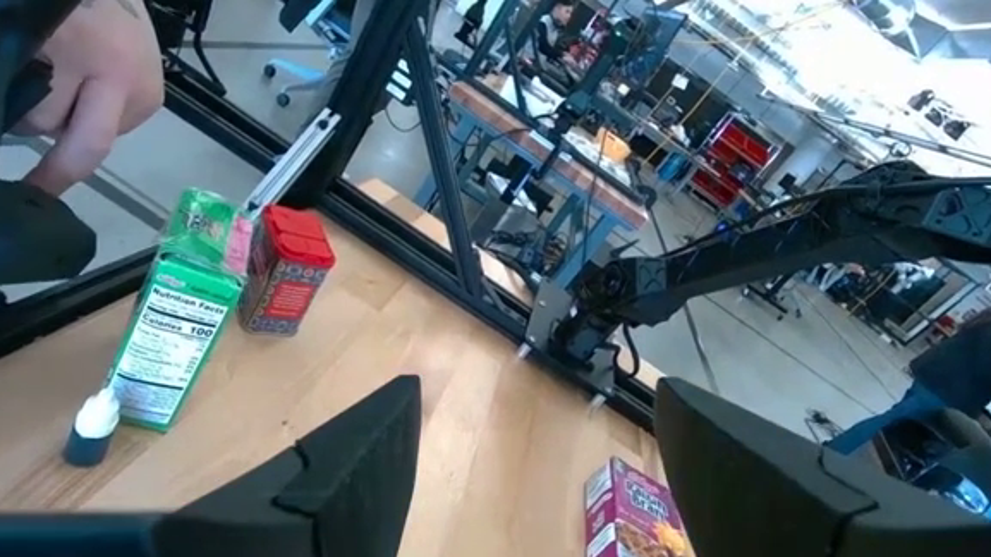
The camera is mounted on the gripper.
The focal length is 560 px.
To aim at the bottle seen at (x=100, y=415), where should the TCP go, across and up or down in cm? left: 20.8, down: 9.4
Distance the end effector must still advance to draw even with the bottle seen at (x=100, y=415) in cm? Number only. 14.6
